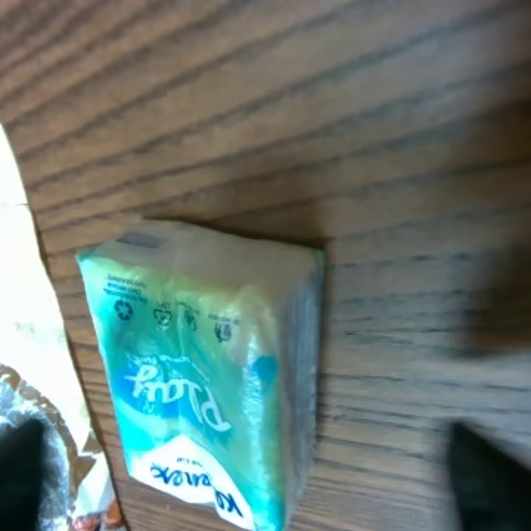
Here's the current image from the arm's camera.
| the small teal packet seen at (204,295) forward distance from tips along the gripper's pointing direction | 0.8 cm |
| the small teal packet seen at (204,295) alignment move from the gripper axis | 1.0 cm to the left; 2.8 cm up |
